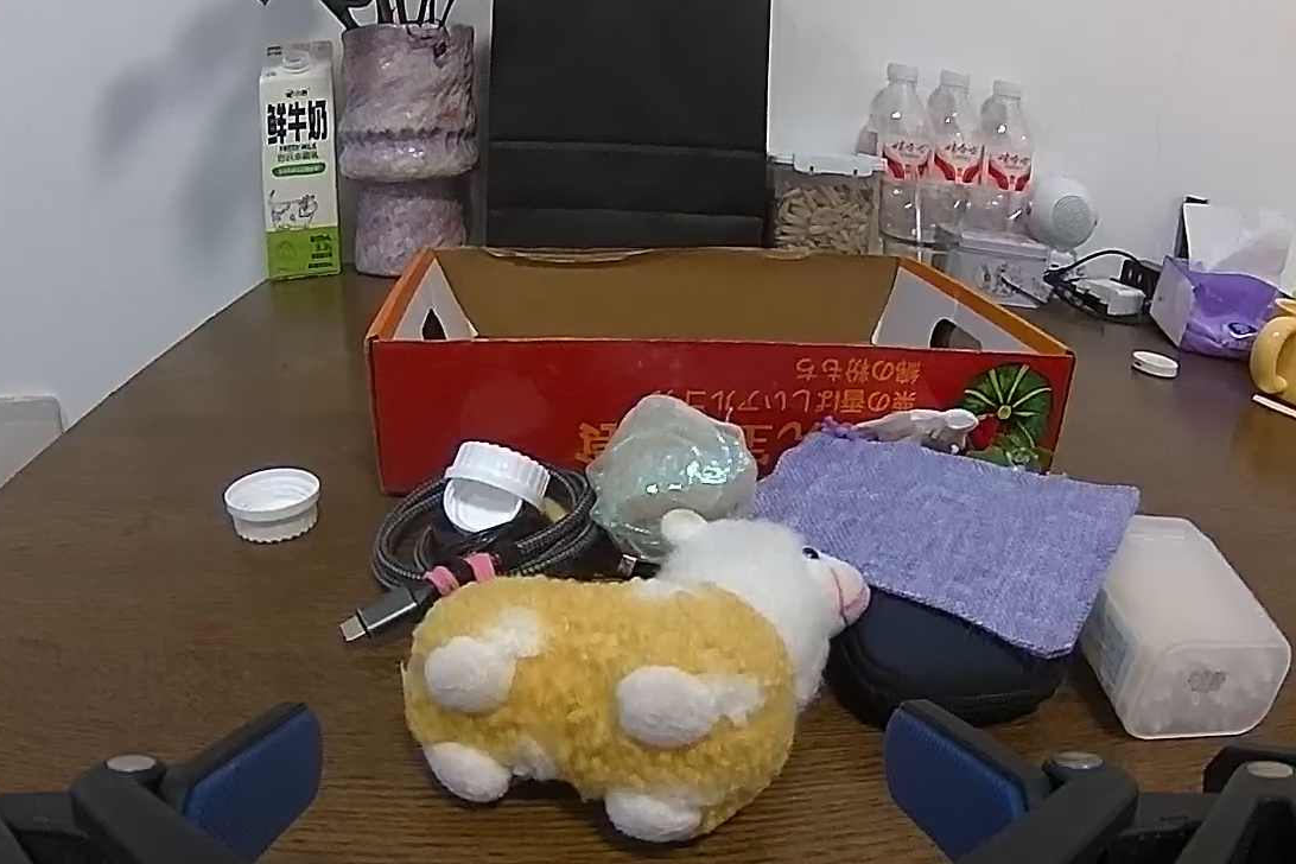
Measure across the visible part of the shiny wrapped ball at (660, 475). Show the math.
Real span: about 5.9 cm
Edge pixels: (594, 512), (741, 431)
Span in the image = sqrt((741 - 594)^2 + (512 - 431)^2) = 168 px
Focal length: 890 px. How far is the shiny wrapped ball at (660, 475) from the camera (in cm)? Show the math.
Distance = focal length * real span / span in the image = 890 * 5.9 / 168 = 31.3 cm
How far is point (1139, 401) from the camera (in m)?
0.551
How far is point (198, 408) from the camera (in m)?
0.492
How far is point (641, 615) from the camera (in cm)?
21.2
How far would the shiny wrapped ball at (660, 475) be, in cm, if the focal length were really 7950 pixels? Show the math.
Distance = focal length * real span / span in the image = 7950 * 5.9 / 168 = 279.2 cm
